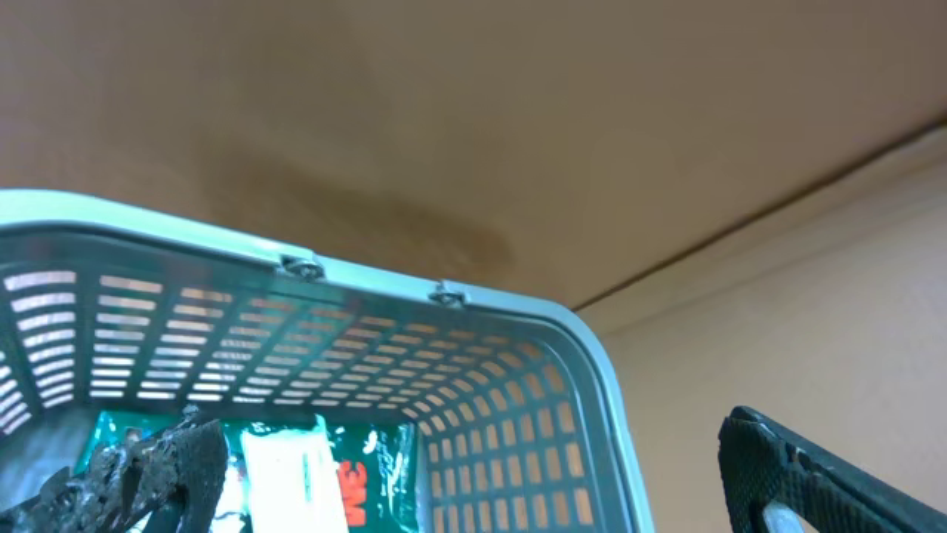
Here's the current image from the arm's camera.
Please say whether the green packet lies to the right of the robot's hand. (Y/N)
N.
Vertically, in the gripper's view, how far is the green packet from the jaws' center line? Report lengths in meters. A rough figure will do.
0.31 m down relative to the gripper axis.
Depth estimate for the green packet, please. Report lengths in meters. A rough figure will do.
It's roughly 0.49 m from the lens.
